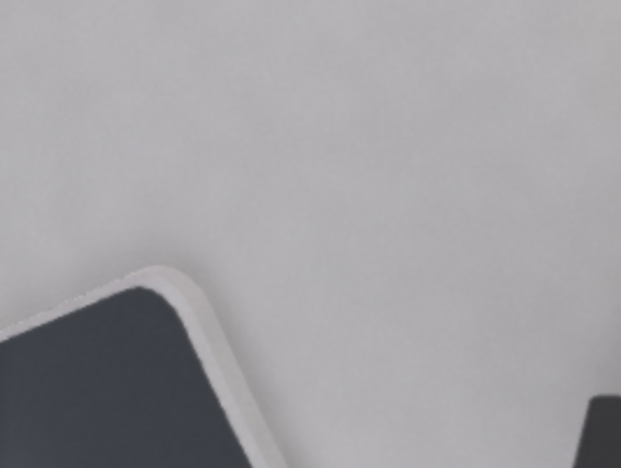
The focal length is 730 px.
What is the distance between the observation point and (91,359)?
0.137 metres

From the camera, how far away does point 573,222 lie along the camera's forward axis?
9.7 cm

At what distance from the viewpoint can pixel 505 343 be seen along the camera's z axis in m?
0.106

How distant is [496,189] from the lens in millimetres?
101

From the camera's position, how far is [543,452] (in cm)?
10.8

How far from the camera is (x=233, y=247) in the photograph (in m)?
0.124

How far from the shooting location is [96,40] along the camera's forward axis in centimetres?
12.9

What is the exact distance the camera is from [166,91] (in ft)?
0.405

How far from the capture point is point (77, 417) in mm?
144
